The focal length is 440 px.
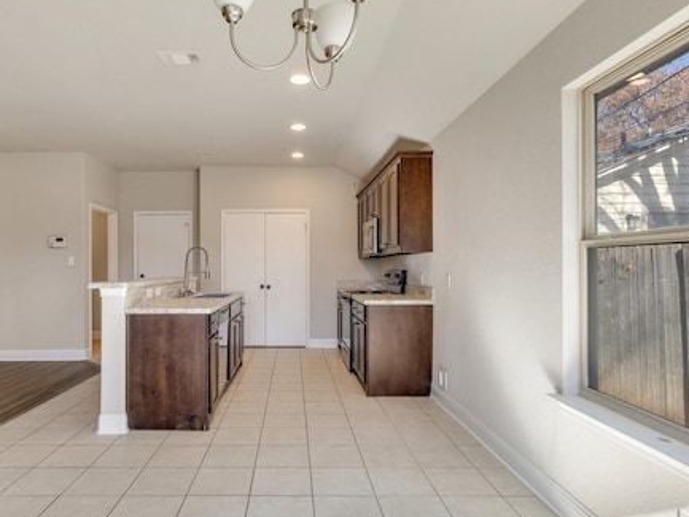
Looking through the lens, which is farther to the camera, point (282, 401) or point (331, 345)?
point (331, 345)

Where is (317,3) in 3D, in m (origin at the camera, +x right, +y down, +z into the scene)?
(-0.17, -1.42, 2.48)

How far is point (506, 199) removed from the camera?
9.28ft

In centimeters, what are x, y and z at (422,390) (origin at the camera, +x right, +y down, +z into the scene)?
(68, 122, 413)

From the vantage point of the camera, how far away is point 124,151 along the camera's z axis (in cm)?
522

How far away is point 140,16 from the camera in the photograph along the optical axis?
7.94 ft

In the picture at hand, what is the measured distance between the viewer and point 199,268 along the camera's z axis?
6.19 metres

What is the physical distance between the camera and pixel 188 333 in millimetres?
3006

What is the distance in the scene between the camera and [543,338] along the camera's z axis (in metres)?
2.43

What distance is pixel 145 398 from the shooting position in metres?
2.97

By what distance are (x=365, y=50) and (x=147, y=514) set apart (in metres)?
3.00

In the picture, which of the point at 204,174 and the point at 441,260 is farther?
the point at 204,174

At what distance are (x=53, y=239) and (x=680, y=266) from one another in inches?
233

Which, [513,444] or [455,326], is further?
[455,326]

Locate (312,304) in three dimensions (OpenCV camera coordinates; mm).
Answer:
(-503, 679, 6337)

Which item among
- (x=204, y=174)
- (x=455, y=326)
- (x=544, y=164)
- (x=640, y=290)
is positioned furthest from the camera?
(x=204, y=174)

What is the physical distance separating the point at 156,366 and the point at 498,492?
227 cm

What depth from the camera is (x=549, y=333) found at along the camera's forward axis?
7.78 feet

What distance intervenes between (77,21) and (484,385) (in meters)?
3.44

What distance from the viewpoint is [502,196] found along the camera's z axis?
2.89 meters

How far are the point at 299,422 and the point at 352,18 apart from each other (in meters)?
2.71

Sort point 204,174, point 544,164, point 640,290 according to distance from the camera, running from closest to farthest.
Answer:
1. point 640,290
2. point 544,164
3. point 204,174

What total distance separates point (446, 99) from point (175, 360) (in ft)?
9.00
